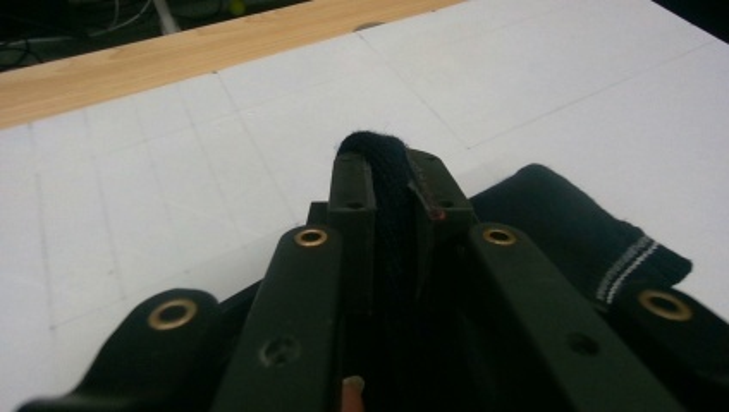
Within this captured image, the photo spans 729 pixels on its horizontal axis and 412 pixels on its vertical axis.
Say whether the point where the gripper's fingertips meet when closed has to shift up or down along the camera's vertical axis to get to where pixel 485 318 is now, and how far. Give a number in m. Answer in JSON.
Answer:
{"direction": "down", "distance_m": 0.025}

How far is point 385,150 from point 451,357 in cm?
5.7

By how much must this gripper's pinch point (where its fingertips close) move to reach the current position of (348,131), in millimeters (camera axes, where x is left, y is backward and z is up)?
(16, -141, 45)

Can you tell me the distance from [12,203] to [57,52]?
1.564 meters

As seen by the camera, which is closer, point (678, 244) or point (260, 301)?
point (260, 301)

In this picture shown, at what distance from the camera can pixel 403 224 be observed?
0.306 feet

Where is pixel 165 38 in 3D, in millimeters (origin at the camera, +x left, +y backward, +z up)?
(177, -331, 150)

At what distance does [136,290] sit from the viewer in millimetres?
180

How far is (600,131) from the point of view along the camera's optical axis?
25.9 cm

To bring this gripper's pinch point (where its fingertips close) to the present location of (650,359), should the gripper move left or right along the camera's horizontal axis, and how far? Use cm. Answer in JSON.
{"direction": "right", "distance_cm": 3.9}

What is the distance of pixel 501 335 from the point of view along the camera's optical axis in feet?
0.200

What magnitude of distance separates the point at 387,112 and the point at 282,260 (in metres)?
0.206

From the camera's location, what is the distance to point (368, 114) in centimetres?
25.8

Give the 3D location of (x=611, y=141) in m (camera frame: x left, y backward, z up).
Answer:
(-0.169, -0.255, 0.045)

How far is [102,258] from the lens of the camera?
0.189 m

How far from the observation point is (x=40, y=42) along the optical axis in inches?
53.95

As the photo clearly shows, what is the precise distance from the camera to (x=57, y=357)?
0.162m

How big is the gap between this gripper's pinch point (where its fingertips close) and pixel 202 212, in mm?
138

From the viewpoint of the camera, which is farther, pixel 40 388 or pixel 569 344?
pixel 40 388

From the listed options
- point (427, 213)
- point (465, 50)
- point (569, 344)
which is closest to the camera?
point (569, 344)

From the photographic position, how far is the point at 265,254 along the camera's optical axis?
0.194m

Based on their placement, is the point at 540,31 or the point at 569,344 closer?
the point at 569,344

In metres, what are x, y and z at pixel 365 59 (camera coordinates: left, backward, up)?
(0.000, -0.293, 0.116)

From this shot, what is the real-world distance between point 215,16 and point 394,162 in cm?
177.6

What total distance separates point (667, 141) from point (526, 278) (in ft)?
0.893

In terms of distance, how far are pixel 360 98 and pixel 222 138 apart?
98 millimetres

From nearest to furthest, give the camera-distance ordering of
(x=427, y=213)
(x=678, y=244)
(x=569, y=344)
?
(x=569, y=344) → (x=427, y=213) → (x=678, y=244)
